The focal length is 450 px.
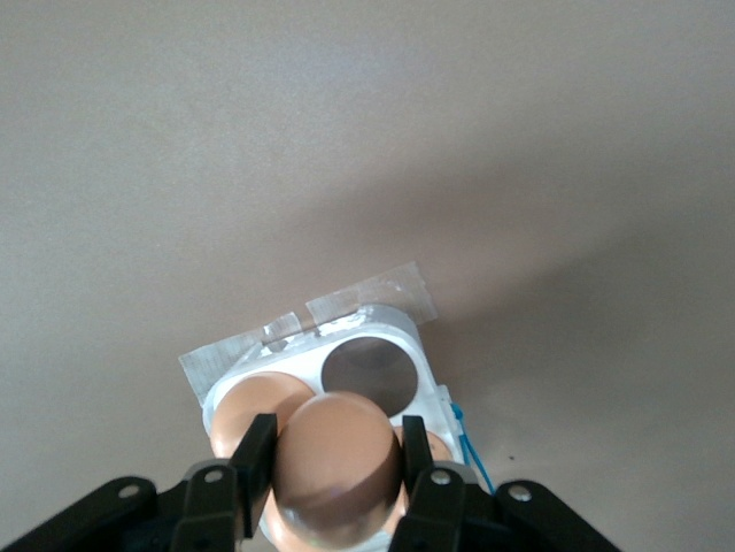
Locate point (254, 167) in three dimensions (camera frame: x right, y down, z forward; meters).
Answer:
(-0.054, -0.051, 0.205)

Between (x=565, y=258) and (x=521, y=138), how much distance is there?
5.9cm

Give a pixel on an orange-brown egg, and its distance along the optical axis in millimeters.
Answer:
[337,466], 132 millimeters

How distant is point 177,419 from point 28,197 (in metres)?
0.134

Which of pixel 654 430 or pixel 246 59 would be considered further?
pixel 654 430

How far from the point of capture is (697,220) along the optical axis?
0.648 feet

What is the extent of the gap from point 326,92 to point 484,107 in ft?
0.226

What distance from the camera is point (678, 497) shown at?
0.232 meters

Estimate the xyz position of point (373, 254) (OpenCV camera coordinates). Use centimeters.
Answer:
(0.2, -1.1, 21.2)

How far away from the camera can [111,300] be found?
0.741 feet

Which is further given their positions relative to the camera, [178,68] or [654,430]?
[654,430]

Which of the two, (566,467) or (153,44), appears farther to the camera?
(566,467)

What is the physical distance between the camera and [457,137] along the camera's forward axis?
0.643 ft

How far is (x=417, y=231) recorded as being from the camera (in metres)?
0.208

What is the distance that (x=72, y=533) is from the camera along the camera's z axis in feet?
0.312

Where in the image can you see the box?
(427, 399)

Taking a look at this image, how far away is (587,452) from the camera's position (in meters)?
0.229

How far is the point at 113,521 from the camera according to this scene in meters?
0.098

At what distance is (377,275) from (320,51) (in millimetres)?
102
